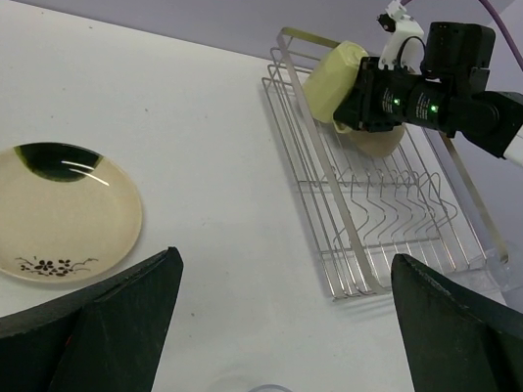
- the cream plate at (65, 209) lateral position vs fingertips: Left 23.5 cm
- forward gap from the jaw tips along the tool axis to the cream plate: 16.5 cm
